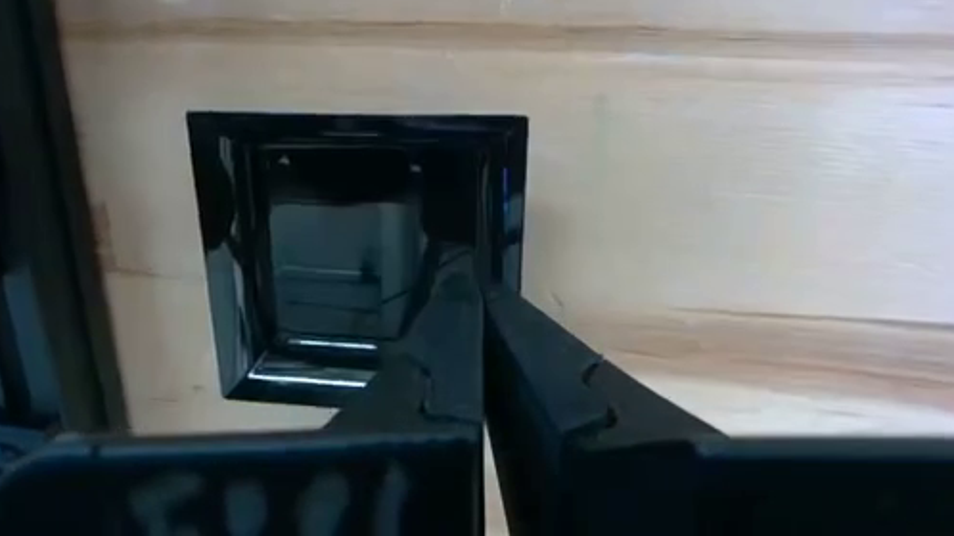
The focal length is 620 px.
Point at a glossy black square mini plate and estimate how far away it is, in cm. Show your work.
Location: (349, 200)
Edge pixels: (206, 258), (520, 261)
Apparent span = √((520 − 206)² + (261 − 258)²) = 314 px
Real span ≈ 6.7 cm
Distance from the camera = focal length × real span ÷ apparent span = 620 × 6.7 ÷ 314 = 13.2 cm
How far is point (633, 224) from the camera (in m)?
0.125
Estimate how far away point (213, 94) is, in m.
0.131
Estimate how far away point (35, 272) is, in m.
0.128
